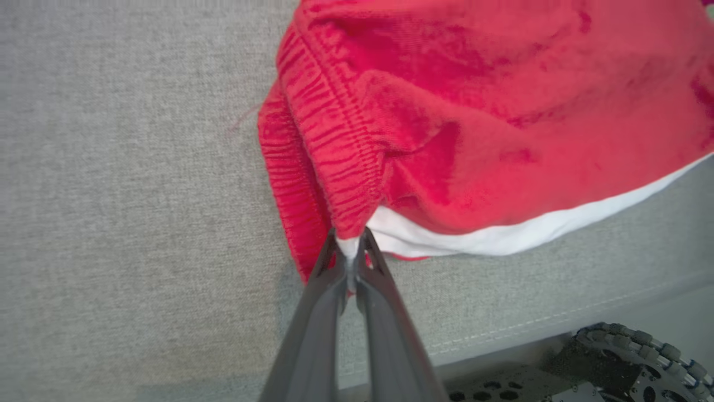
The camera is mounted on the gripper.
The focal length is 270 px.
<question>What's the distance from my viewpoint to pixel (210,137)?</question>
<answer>11.9 centimeters</answer>
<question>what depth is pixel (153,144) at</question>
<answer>11.4 centimeters</answer>
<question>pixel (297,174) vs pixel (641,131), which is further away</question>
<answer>pixel (641,131)</answer>
